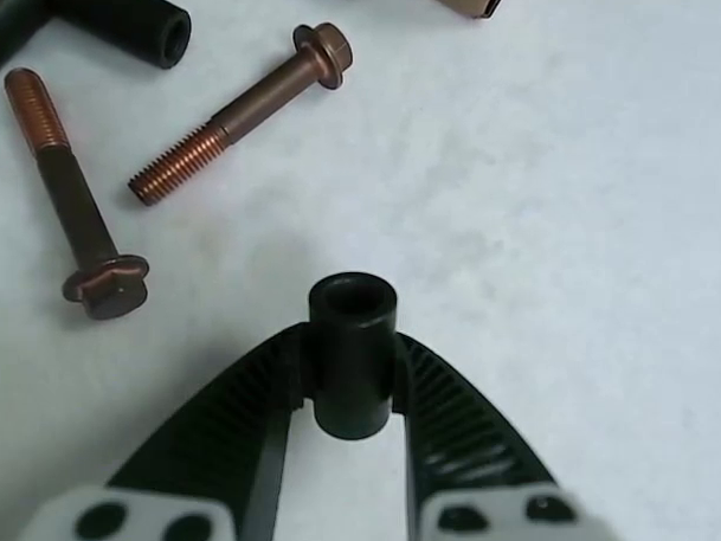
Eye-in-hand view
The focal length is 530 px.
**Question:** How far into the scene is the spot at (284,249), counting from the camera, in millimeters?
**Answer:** 155 mm

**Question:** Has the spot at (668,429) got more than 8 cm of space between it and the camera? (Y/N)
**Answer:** Y

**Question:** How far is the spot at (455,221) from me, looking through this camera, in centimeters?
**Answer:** 16.6 cm

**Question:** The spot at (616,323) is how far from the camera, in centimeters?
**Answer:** 16.5 cm

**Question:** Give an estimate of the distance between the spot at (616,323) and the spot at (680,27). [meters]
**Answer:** 0.122 m

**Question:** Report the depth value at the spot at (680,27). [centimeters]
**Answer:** 20.1 cm

